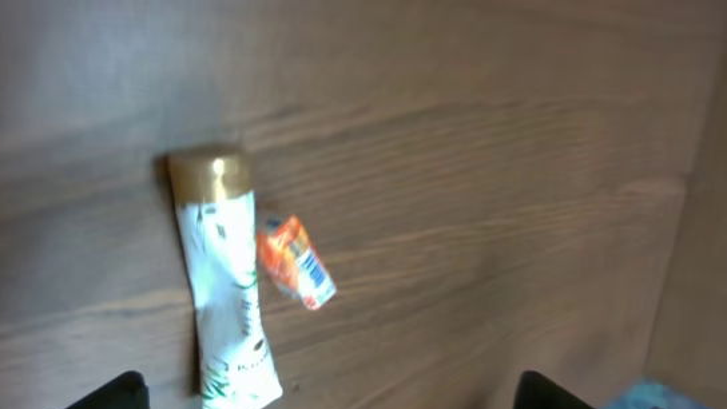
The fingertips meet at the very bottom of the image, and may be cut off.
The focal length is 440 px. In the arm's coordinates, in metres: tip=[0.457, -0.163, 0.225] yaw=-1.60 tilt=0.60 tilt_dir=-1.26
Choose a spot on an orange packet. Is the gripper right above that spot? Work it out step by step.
Orange packet: at (289, 258)
Going straight down, the gripper lands at: (130, 214)
Offset right in the picture: about 0.089 m
Offset up in the picture: about -0.030 m
Picture right, in the arm's axes = (cos(yaw), sin(yaw)) = (cos(-1.60), sin(-1.60)) = (-0.029, -1.000)
Picture up, in the arm's axes = (-sin(yaw), cos(yaw)) = (1.000, -0.029)
Move = offset right * picture right + offset up * picture up = 0.089 * (-0.029, -1.000) + (-0.030) * (1.000, -0.029) = (-0.033, -0.088) m
New position = tip + move = (0.457, -0.163) + (-0.033, -0.088) = (0.424, -0.251) m
Distance to move = sqrt((-0.033)^2 + (-0.088)^2) = 0.094 m
Lined up (within 0.02 m)? 0.094 >= 0.02, so no
